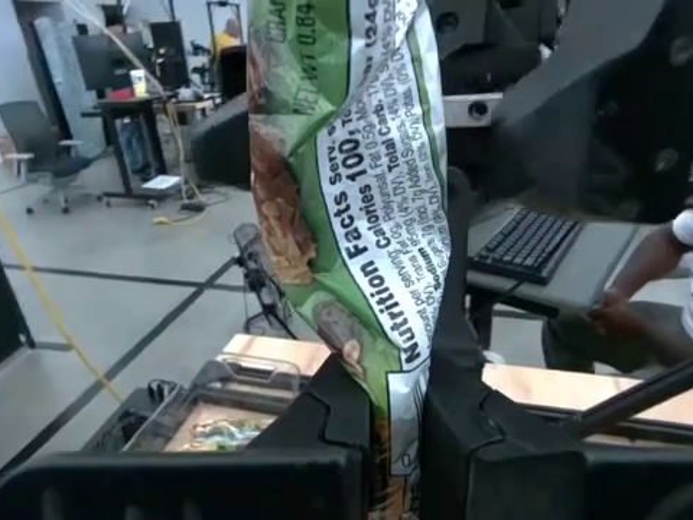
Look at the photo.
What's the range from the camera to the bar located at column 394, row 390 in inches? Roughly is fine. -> 3
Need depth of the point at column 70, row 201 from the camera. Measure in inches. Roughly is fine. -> 172
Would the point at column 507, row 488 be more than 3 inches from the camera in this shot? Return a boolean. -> False
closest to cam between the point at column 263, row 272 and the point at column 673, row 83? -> point at column 673, row 83
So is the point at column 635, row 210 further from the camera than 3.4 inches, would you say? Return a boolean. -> True
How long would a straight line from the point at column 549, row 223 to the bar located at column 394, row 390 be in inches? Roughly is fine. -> 41
